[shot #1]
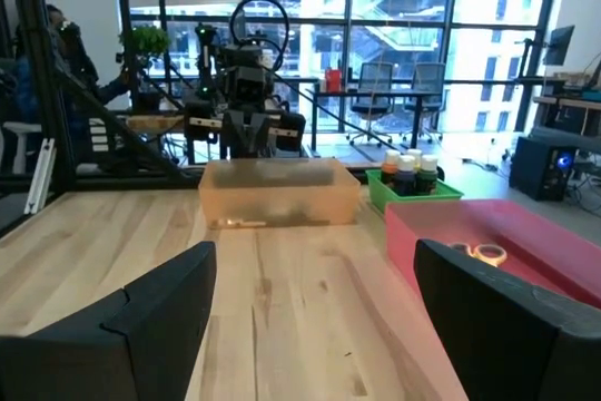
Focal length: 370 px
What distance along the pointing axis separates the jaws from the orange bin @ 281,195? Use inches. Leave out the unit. 16.7
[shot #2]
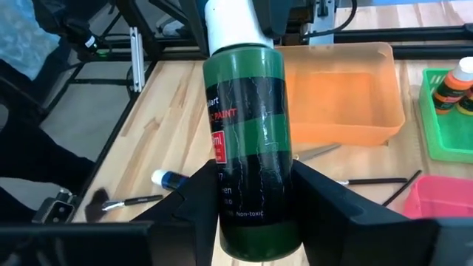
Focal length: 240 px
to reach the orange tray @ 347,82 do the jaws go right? yes
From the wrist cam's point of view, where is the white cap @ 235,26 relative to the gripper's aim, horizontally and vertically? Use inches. left by 0.4, up by 2.4
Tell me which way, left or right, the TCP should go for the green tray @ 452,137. right
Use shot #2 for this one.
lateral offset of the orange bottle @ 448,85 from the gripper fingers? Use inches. right by 12.2
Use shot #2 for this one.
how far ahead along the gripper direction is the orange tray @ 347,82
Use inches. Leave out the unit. 15.4
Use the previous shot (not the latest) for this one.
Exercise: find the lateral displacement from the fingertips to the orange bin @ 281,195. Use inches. left by 0.9
